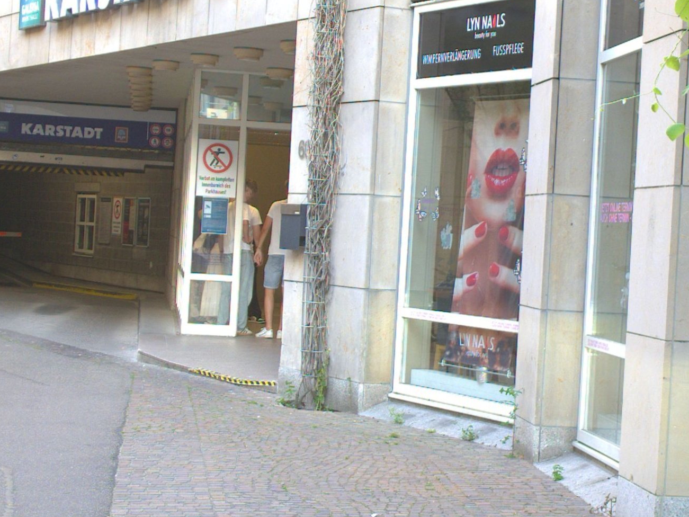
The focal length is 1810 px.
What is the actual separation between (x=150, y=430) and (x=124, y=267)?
21.3 metres

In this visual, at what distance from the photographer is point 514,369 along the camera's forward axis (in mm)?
13238

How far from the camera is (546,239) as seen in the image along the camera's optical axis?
1205 centimetres

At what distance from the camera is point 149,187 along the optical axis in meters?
33.1

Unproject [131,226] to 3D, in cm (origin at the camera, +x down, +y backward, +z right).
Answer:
(-58, -3369, -395)

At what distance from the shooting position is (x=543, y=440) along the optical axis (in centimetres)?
1182

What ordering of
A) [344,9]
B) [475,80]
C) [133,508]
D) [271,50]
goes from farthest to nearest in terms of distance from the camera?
1. [271,50]
2. [344,9]
3. [475,80]
4. [133,508]

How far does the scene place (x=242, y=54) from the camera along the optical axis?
18.9 meters

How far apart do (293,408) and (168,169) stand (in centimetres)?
1775

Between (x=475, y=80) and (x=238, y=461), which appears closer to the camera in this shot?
(x=238, y=461)

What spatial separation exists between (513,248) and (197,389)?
393cm

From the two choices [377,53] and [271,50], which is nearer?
[377,53]

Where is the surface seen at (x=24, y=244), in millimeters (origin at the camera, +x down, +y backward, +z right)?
(-289, -39631, -6968)

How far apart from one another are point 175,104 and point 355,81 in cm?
1333

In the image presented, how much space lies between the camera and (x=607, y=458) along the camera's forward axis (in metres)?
11.1

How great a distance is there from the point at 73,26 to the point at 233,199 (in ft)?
9.19

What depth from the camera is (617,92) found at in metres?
11.5

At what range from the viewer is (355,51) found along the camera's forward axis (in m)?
14.8

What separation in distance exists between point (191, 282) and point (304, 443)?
1376cm

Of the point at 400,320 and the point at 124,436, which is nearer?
the point at 124,436

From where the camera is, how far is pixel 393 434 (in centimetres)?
1334

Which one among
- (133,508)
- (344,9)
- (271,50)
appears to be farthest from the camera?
(271,50)

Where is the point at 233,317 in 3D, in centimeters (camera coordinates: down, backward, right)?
(69, -2162, -132)
